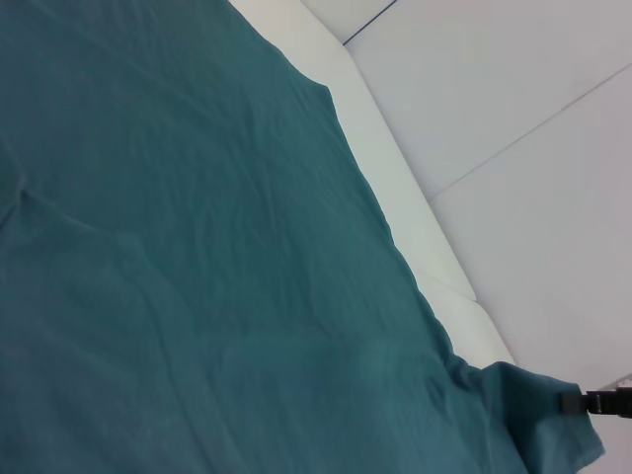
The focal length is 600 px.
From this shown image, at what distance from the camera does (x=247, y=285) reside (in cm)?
36.8

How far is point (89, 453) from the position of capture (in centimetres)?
21.0

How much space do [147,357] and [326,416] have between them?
13.6cm

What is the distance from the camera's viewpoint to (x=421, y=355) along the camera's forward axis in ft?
1.771

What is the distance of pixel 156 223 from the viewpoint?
328mm

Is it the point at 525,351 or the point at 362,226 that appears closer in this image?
the point at 362,226

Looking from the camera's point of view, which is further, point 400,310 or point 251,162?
point 400,310

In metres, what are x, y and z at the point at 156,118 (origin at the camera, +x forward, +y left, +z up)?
(0.396, 0.100, 0.081)

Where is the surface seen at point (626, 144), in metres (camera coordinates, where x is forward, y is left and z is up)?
(0.823, -0.429, 0.131)

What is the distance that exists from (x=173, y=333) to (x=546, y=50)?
0.830 metres

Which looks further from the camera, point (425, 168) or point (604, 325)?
point (425, 168)

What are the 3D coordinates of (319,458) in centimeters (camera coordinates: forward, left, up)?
(32.8, -0.5, -11.8)

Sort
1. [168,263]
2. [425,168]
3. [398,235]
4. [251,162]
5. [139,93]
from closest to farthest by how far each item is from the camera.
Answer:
[168,263], [139,93], [251,162], [398,235], [425,168]

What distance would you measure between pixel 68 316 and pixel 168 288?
6.5cm

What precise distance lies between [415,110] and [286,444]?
82.8 centimetres

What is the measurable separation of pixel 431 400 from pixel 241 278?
0.224 m

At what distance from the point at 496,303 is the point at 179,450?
725 mm

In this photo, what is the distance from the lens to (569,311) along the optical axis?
2.707 feet

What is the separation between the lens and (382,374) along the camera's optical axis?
0.453 metres

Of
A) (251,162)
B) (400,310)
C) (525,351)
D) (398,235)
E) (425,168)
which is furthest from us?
(425,168)

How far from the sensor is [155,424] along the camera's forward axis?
0.244 metres

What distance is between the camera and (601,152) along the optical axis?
0.840 metres

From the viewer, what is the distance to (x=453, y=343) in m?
0.665
